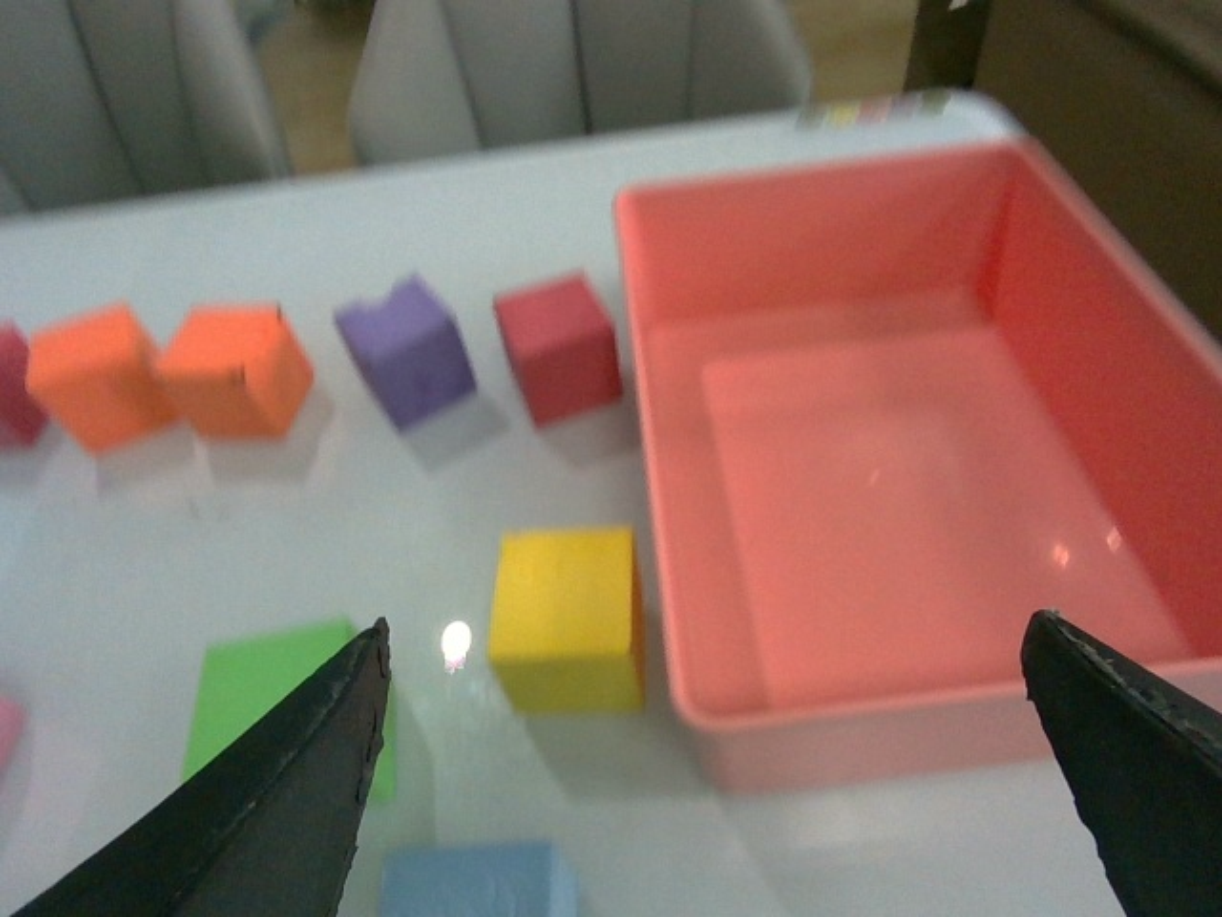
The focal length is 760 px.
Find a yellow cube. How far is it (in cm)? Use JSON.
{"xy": [566, 640], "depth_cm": 32.7}
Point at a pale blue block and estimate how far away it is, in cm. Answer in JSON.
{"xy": [493, 879], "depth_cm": 27.4}
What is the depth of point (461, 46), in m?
0.84
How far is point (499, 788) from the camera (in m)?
0.35
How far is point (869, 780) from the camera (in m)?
0.33
